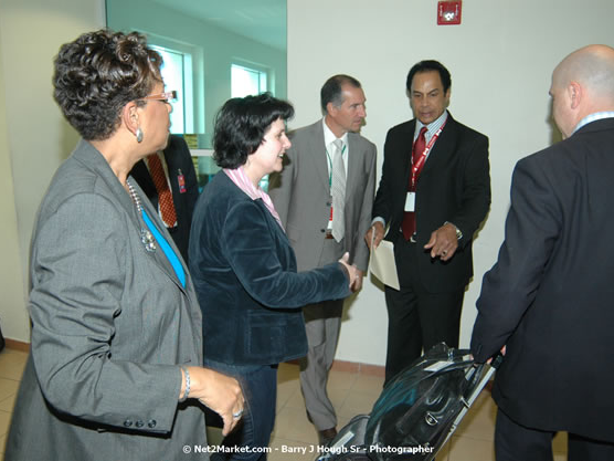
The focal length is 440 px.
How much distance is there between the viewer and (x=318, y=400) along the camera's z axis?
2539mm

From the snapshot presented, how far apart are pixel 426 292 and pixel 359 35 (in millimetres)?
1800

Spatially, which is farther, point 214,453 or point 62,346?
point 214,453

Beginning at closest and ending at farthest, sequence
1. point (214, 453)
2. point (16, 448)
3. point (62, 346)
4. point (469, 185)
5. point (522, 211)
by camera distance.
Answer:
1. point (62, 346)
2. point (16, 448)
3. point (522, 211)
4. point (214, 453)
5. point (469, 185)

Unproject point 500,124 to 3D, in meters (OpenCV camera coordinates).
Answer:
(1.26, -0.69, 2.84)

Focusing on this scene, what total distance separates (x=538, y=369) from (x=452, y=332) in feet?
3.92

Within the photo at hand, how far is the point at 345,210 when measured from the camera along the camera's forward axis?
2593 millimetres

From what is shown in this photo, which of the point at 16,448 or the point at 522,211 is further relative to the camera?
the point at 522,211

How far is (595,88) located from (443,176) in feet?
3.63

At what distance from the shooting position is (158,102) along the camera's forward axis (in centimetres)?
110

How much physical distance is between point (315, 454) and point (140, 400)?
5.93ft

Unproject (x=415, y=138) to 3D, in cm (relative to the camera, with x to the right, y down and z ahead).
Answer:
(67, -56, 269)

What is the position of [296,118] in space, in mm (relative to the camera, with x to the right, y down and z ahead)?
(-78, -825, 3231)

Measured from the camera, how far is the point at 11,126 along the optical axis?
129 inches

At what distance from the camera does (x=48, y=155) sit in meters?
3.45

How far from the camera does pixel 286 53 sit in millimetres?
3324

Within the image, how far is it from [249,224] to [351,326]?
2155mm

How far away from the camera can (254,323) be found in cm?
151

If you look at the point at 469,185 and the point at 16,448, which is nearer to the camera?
the point at 16,448

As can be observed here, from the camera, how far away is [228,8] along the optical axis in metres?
3.67

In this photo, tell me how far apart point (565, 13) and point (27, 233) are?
13.4 ft

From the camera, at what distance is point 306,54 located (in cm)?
315

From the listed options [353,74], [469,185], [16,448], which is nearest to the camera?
[16,448]
